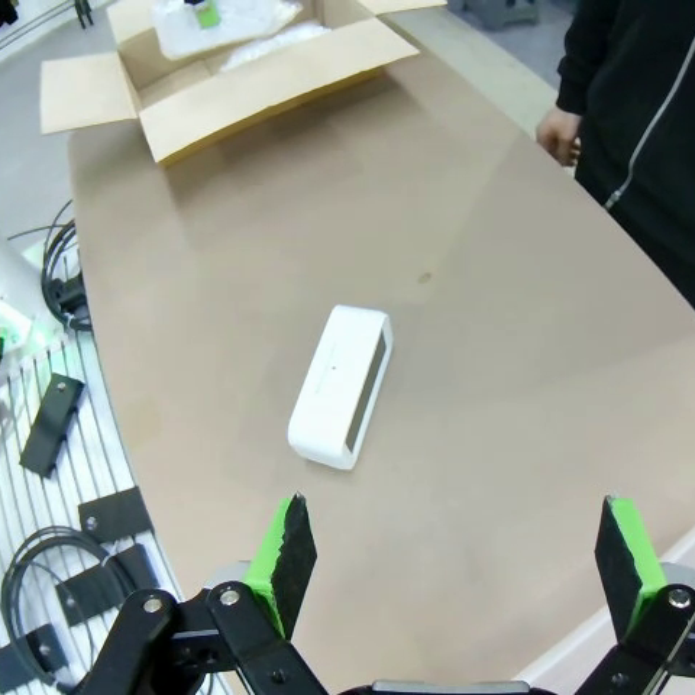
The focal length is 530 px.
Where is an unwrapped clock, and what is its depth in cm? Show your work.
Pixel: (340, 382)
Edge pixels: (316, 462), (367, 309)
Apparent span = sqrt((367 - 316)^2 + (462 - 309)^2) = 161 px
True span: about 13.8 cm
Distance from the camera = focal length * true span / apparent span = 530 * 13.8 / 161 = 45.4 cm
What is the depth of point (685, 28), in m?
0.43
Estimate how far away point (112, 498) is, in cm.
57.2
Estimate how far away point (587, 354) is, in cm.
51.5
